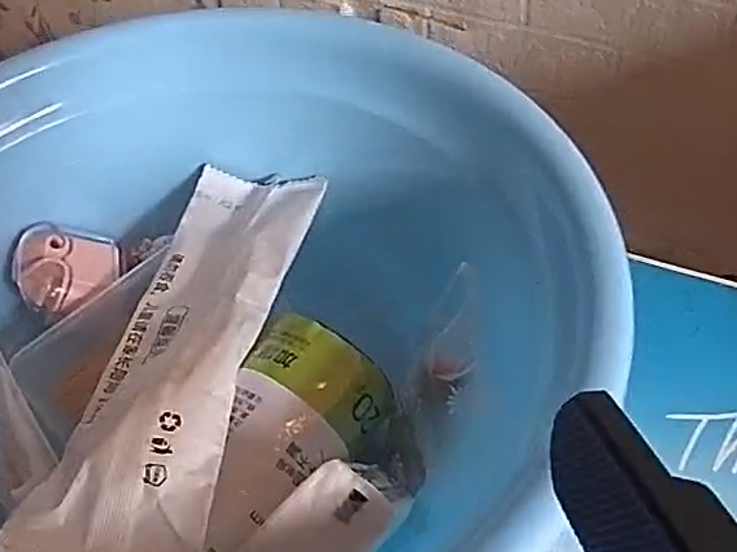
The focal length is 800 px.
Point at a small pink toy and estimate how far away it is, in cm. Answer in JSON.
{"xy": [57, 268], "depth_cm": 29.2}
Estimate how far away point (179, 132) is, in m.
0.31
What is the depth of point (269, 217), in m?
0.28
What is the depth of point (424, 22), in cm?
78.9
